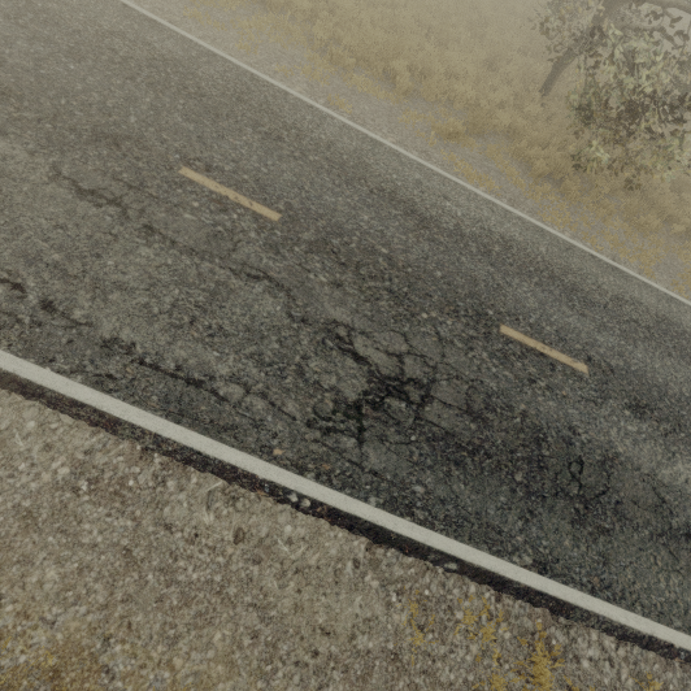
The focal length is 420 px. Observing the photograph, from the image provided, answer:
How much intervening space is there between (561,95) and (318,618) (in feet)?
53.8

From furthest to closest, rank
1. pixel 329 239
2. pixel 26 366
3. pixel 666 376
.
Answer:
1. pixel 666 376
2. pixel 329 239
3. pixel 26 366

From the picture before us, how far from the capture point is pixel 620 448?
644cm

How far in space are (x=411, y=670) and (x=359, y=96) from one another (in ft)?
35.3

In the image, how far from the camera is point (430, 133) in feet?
32.6

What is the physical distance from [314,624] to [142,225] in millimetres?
5426

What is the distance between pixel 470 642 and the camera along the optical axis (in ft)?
15.4

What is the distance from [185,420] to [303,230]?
3472 mm

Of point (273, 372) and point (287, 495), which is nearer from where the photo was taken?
point (287, 495)

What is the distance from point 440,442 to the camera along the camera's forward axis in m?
5.61

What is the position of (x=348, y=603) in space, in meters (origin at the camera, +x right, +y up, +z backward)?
(0.05, -2.84, -4.55)

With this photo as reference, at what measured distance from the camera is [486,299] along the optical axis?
722 centimetres

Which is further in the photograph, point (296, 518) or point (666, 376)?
point (666, 376)

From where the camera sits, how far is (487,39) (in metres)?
13.8

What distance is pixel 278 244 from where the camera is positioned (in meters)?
6.42

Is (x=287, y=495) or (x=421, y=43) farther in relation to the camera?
(x=421, y=43)

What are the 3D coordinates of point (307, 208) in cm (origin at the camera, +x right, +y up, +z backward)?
(-62, 228, -700)

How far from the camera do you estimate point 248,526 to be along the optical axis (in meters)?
4.64

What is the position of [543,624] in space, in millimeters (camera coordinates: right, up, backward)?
(2462, -3452, -4993)

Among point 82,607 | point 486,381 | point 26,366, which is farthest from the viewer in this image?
point 486,381

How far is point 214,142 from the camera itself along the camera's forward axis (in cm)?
713

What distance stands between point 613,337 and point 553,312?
137 cm

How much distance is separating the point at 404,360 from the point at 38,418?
442 cm
